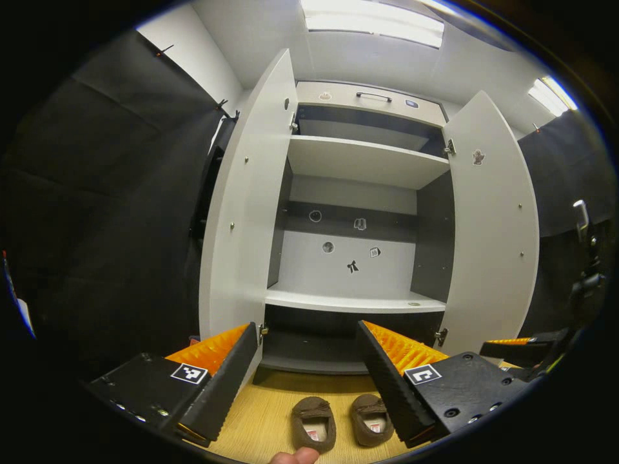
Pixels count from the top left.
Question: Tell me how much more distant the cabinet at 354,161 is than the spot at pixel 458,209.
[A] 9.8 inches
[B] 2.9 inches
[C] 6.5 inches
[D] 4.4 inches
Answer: [C] 6.5 inches

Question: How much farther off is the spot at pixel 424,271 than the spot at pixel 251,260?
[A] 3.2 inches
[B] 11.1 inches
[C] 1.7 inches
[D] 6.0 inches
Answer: [B] 11.1 inches

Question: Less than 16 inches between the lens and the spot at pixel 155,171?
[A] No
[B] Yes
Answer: [A] No

